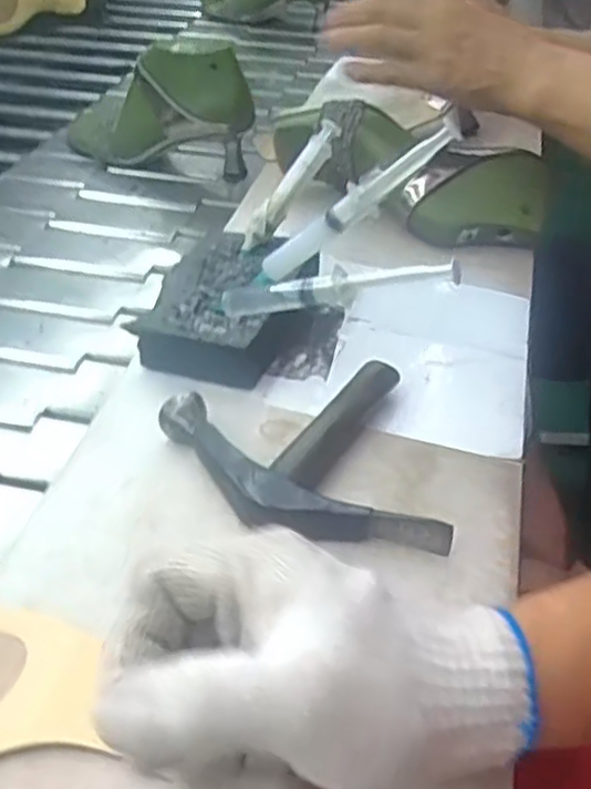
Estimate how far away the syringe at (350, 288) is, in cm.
46.2
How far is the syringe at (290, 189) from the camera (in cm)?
54.4
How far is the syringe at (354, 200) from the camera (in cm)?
46.2
